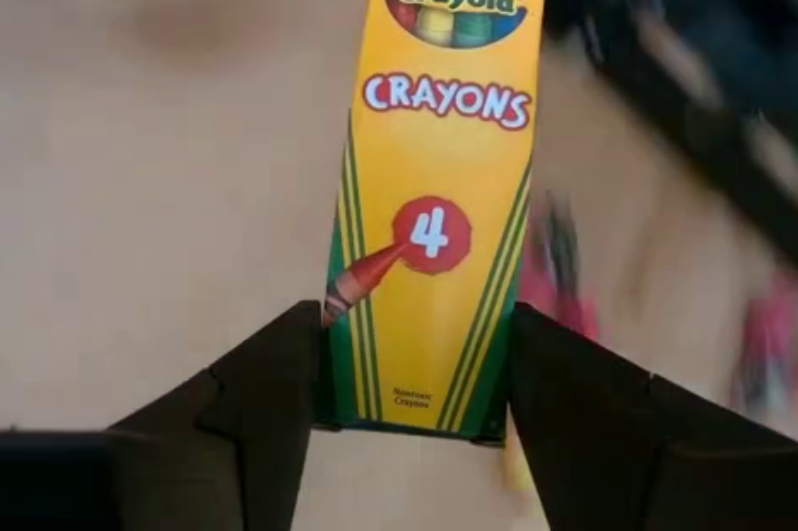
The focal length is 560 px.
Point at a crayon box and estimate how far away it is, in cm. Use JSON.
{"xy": [436, 192], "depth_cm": 10.5}
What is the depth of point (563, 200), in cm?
34.9
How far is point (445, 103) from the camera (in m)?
0.108
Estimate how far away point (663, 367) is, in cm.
31.7
